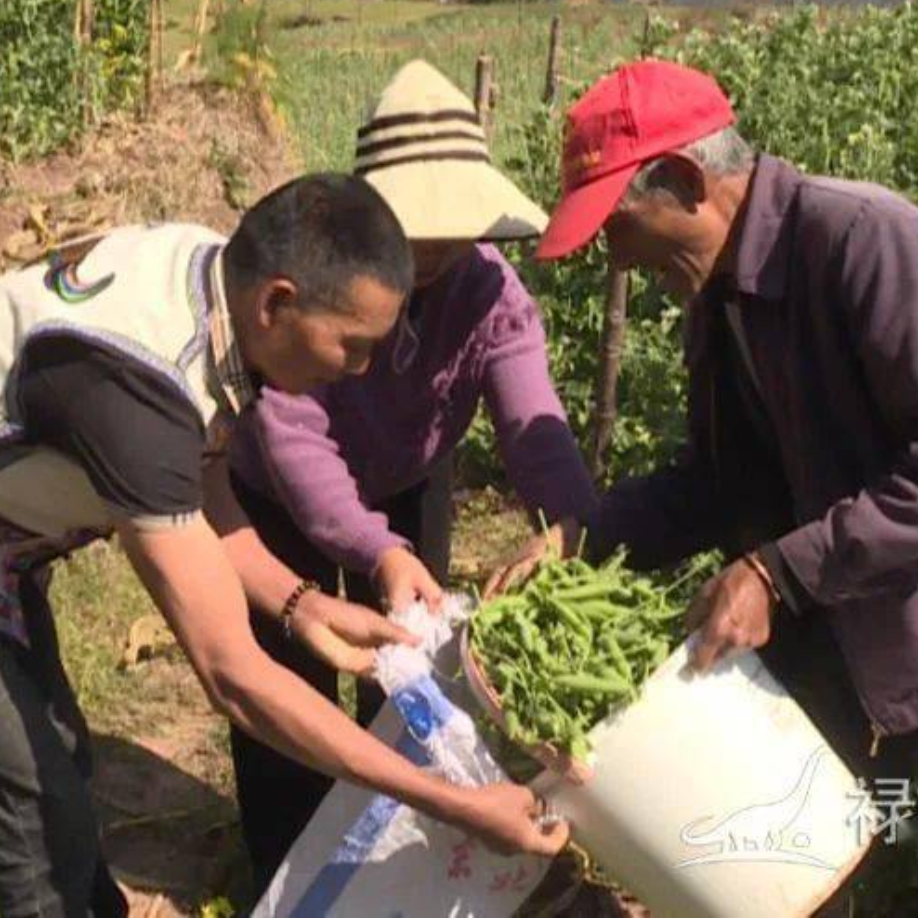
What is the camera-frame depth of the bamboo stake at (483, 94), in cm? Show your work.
Edge pixels: (489, 53), (483, 127)
Physical size parallel to the image plane ~ 30.7 cm
Size in the image = sqrt((489 - 483)**2 + (127 - 53)**2) = 74 px
Focal length ~ 1470 px
Depth = focal length * physical size / size in the image = 1470 * 30.7 / 74 = 609.9 cm
